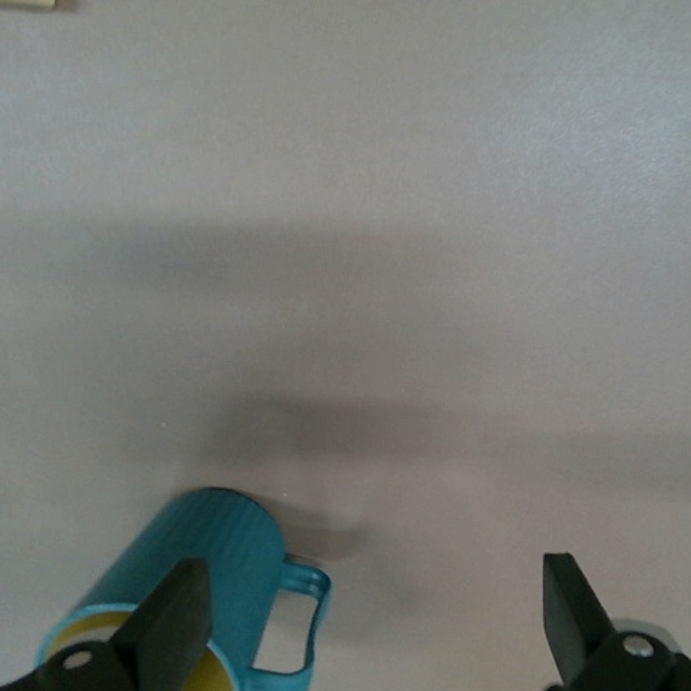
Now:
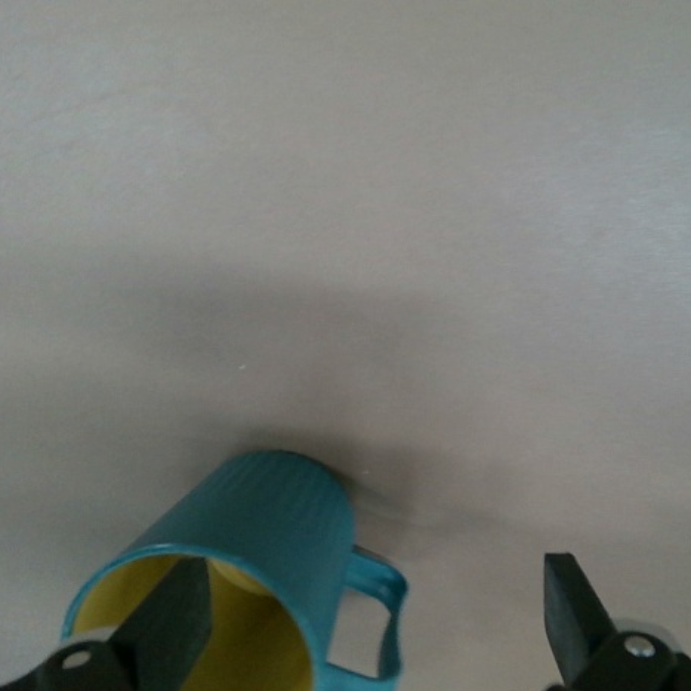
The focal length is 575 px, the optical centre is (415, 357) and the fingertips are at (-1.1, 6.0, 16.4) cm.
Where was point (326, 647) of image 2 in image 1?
[252, 656]
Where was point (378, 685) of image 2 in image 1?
[296, 679]
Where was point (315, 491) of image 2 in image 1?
[238, 523]
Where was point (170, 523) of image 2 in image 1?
[112, 579]
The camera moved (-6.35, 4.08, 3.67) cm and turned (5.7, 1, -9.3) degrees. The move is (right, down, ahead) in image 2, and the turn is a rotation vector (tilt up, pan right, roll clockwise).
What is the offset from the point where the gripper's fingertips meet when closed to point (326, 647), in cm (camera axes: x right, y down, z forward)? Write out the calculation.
Same point in image 1: (252, 656)
Lens distortion: small
Corrected for the turn = (252, 656) rotated by (-5.7, -1, 9.3) degrees = (177, 701)
Shift in x = 177 - 326 = -149 px
Pixels from centre = 177 - 415 = -238 px
Depth = (focal length * move right - pixels from centre * move ahead) / shift = (575 * (-6.35) - (-238) * 3.67) / (-149) = (-3651.25 - (-873.46)) / (-149) = -2777.79 / (-149) = 18.6 cm
Right of the camera = (x - centre x) * depth / focal length = (326 - 415) * 18.6 / 575 = -2.9 cm
Down from the camera = (y - centre y) * depth / focal length = (647 - 357) * 18.6 / 575 = 9.4 cm
Offset = (right, down, depth) - fingertips = (-2.9, 9.4, 18.6) - (-1.1, 6.0, 16.4) = (-1.8, 3.4, 2.2) cm
If I closed now, would that point be between the fingertips? no
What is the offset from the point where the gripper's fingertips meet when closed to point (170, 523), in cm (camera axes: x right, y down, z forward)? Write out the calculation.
Same point in image 1: (112, 579)
Lens distortion: small
Corrected for the turn = (112, 579) rotated by (-5.7, -1, 9.3) degrees = (48, 593)
Shift in x = 48 - 170 = -122 px
Pixels from centre = 48 - 415 = -367 px
Depth = (focal length * move right - pixels from centre * move ahead) / shift = (575 * (-6.35) - (-367) * 3.67) / (-122) = (-3651.25 - (-1346.89)) / (-122) = -2304.36 / (-122) = 18.9 cm
Right of the camera = (x - centre x) * depth / focal length = (170 - 415) * 18.9 / 575 = -8.1 cm
Down from the camera = (y - centre y) * depth / focal length = (523 - 357) * 18.9 / 575 = 5.5 cm
Offset = (right, down, depth) - fingertips = (-8.1, 5.5, 18.9) - (-1.1, 6.0, 16.4) = (-7.0, -0.5, 2.5) cm
If I closed now, would that point be between the fingertips? no
